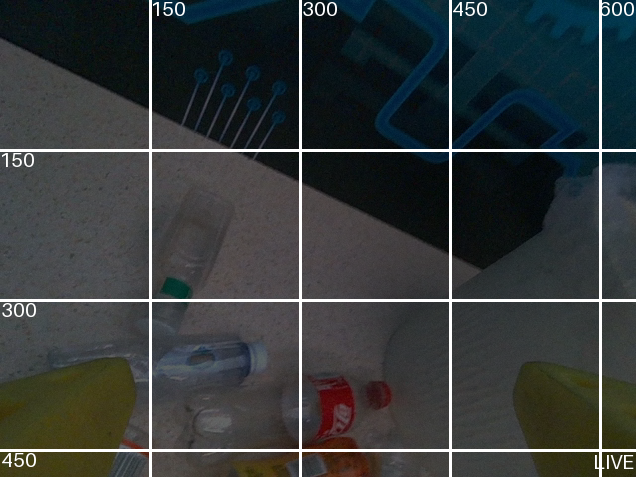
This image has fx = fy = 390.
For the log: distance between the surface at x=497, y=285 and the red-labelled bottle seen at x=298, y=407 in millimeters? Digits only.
230
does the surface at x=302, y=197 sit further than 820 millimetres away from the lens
No
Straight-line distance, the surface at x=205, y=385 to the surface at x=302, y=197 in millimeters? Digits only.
329
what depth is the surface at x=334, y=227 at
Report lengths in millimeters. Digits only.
599
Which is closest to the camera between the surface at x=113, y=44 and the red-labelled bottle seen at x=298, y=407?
red-labelled bottle seen at x=298, y=407
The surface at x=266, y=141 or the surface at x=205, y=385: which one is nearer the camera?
surface at x=205, y=385
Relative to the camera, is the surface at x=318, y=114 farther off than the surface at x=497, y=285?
Yes
